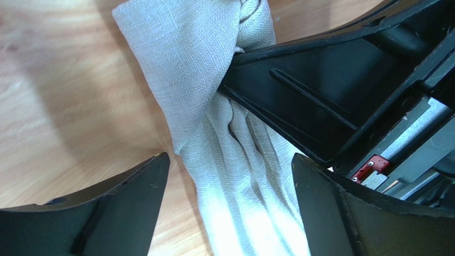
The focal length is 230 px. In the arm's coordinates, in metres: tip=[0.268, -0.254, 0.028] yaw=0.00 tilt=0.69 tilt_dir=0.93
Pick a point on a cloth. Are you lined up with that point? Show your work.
Cloth: at (185, 35)
Going straight down, the gripper lands at: (217, 148)
Offset right in the picture ≈ -0.026 m
Offset up in the picture ≈ 0.074 m
Picture right, in the arm's axes = (cos(yaw), sin(yaw)) = (cos(0.00), sin(0.00)) = (1.000, 0.000)
Picture up, in the arm's axes = (-sin(yaw), cos(yaw)) = (0.000, 1.000)
Move = offset right · picture right + offset up · picture up = -0.026 · (1.000, 0.000) + 0.074 · (0.000, 1.000) = (-0.026, 0.074) m
New position = tip + move = (0.268, -0.254) + (-0.026, 0.074) = (0.242, -0.180) m
Distance to move = √((-0.026)² + 0.074²) = 0.078 m
Lined up (within 0.02 m)? 0.078 ≥ 0.02, so no
